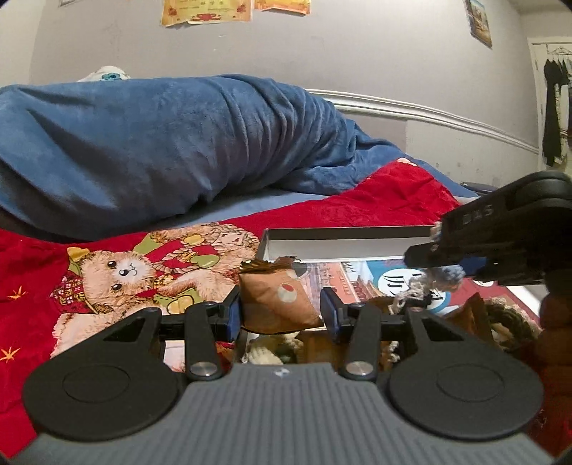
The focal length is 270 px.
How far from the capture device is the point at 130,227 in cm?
42.1

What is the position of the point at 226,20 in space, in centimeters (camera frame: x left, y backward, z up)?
(23.7, -84.7, 86.6)

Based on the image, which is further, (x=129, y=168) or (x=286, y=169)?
(x=286, y=169)

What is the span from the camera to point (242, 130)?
0.492 meters

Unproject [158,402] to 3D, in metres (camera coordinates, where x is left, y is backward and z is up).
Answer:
(0.027, -0.044, -0.038)

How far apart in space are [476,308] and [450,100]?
161.3 cm

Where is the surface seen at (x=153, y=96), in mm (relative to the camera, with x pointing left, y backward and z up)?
(221, -378, 223)

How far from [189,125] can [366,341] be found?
44.4cm

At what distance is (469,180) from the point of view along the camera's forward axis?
1431 mm

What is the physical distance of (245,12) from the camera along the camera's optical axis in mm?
854

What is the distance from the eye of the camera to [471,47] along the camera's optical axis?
45.68 inches

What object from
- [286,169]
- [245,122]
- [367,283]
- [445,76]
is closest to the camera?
[367,283]

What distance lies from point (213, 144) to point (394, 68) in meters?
1.142

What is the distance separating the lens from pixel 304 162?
694 mm

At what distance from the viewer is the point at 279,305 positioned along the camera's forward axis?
0.128 m

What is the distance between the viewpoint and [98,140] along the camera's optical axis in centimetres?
32.9

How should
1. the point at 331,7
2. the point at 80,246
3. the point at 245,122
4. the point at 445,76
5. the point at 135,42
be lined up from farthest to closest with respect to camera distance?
the point at 445,76, the point at 331,7, the point at 135,42, the point at 245,122, the point at 80,246

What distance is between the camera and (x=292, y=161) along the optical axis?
0.657 m

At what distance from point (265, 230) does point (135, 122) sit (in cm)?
28.5

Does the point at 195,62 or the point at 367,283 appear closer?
the point at 367,283

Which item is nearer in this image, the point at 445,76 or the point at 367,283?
the point at 367,283

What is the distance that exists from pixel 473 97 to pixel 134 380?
199.3 centimetres

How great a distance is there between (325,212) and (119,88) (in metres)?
0.437
